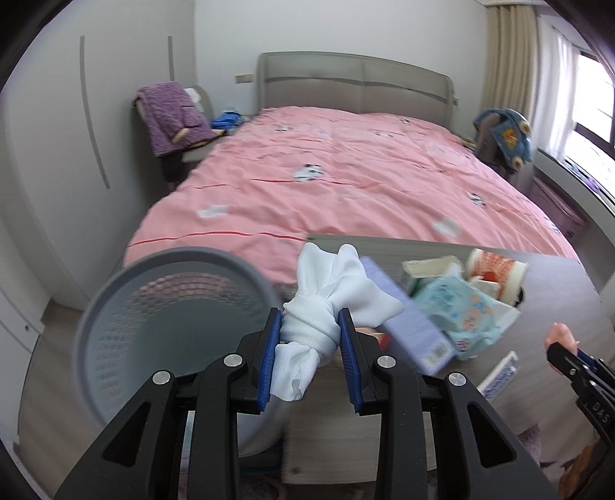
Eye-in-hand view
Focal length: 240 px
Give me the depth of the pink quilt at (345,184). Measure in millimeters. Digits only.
625
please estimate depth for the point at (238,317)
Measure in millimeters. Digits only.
328
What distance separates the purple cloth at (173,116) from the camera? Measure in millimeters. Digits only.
972
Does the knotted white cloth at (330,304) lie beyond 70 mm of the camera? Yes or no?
yes
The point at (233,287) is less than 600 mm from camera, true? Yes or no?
yes
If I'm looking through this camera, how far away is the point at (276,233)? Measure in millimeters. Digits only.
482
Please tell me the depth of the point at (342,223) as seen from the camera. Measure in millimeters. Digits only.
516
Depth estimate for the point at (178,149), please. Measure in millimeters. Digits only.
1115
